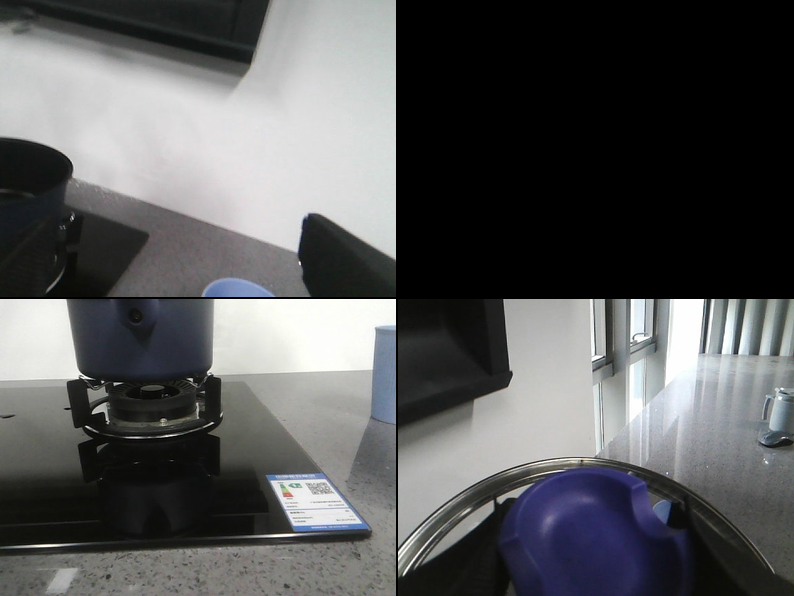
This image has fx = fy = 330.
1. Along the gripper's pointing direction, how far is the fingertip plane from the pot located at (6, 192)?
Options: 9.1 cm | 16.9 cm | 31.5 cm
31.5 cm
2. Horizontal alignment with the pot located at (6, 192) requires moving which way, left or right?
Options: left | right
left
